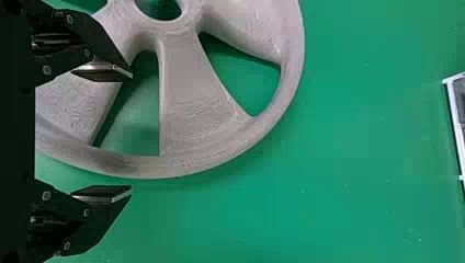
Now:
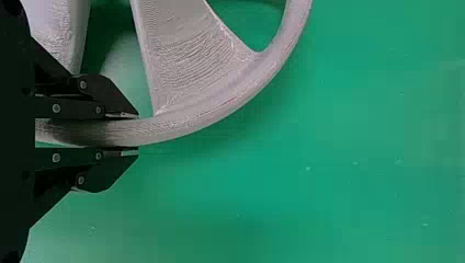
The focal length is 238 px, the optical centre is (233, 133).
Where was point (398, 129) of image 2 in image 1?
[383, 151]
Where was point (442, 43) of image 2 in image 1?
[413, 71]
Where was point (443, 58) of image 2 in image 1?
[416, 84]
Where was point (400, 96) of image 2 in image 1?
[382, 121]
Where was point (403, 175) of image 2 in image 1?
[393, 194]
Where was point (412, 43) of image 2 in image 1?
[387, 73]
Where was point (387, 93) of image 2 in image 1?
[369, 119]
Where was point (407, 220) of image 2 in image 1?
[403, 237]
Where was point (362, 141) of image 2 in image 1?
[351, 165]
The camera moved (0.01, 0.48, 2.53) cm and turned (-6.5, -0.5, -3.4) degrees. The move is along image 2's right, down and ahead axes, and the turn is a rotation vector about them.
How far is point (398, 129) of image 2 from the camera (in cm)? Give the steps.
Same point in image 1: (383, 151)
Lens distortion: small
Without the rotation = (383, 151) rotated by (6.5, 0.5, 3.4) degrees = (385, 133)
Shift in x = 385 - 398 = -13 px
Pixels from centre = 385 - 233 = 152 px
Depth = (focal length × move right - pixels from centre × move ahead) / shift = (238 × 0.01 - 152 × 2.53) / (-13) = (2.38 - 384.56) / (-13) = -382.18 / (-13) = 29.4 cm
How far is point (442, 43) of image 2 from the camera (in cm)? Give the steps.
Same point in image 1: (413, 71)
Lens distortion: small
Without the rotation = (413, 71) rotated by (6.5, 0.5, 3.4) degrees = (427, 52)
Shift in x = 427 - 442 = -15 px
Pixels from centre = 427 - 233 = 194 px
Depth = (focal length × move right - pixels from centre × move ahead) / shift = (238 × 0.01 - 194 × 2.53) / (-15) = (2.38 - 490.82) / (-15) = -488.44 / (-15) = 32.6 cm
